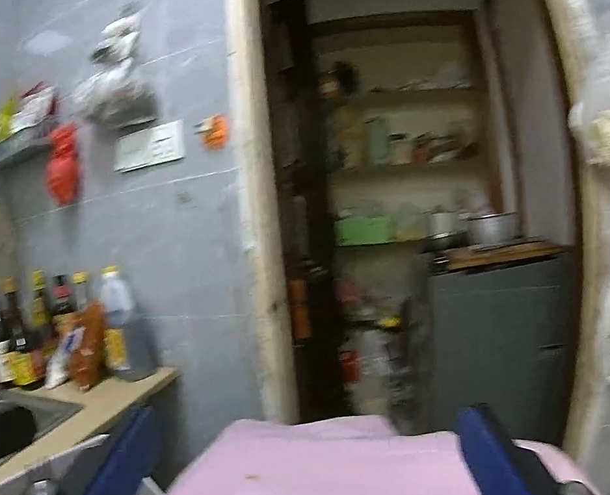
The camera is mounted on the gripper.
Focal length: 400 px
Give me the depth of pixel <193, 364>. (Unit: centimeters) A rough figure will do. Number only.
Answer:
86
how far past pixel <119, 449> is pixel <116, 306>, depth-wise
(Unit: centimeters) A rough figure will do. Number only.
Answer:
71
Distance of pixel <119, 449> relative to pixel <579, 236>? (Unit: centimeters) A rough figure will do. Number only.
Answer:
91
